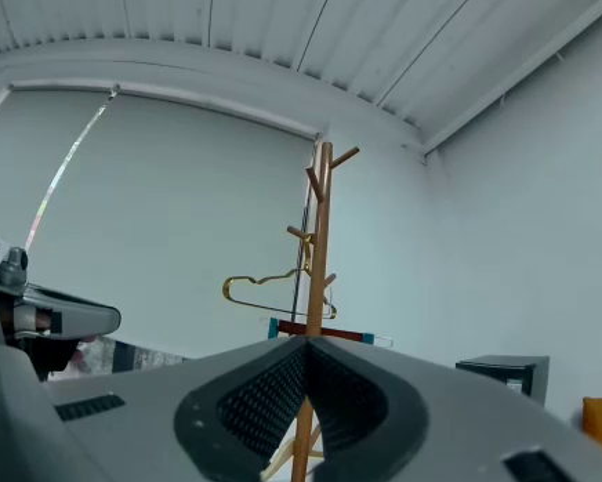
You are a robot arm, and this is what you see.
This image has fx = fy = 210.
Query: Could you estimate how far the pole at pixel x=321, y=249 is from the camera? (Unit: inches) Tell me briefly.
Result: The distance from the camera to the pole at pixel x=321, y=249 is 18.7 in.
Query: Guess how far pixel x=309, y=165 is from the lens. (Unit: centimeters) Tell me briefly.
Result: Measured from the camera, pixel x=309, y=165 is 152.7 cm away.
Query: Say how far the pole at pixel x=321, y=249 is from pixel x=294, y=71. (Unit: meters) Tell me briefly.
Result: The actual distance between the pole at pixel x=321, y=249 and pixel x=294, y=71 is close to 1.625 m.
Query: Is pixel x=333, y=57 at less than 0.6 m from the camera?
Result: No.
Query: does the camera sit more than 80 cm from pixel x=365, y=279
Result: Yes.
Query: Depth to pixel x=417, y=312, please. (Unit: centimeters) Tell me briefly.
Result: From the lens, pixel x=417, y=312 is about 120.3 cm away.
